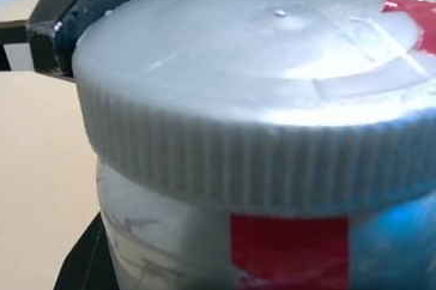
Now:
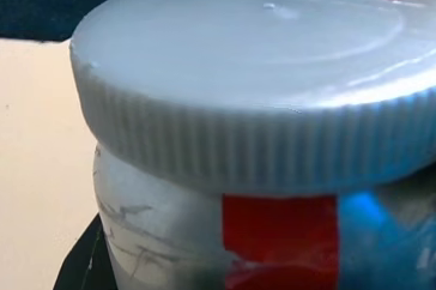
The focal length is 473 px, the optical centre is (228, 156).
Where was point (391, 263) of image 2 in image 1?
on the gripper
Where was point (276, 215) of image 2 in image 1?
moved
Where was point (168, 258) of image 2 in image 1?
moved
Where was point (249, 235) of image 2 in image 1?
moved
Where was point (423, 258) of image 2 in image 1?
on the gripper
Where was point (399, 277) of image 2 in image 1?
on the gripper
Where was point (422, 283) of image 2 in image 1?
on the gripper
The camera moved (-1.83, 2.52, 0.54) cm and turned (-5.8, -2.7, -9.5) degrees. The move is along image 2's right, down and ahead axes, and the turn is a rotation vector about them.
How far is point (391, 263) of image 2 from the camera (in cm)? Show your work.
Same point in image 1: it moves with the camera, so can't triangulate
Estimated depth ~ 6.6 cm
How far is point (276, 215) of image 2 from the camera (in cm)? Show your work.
Same point in image 1: it moved, so can't triangulate
Estimated depth ~ 6.2 cm
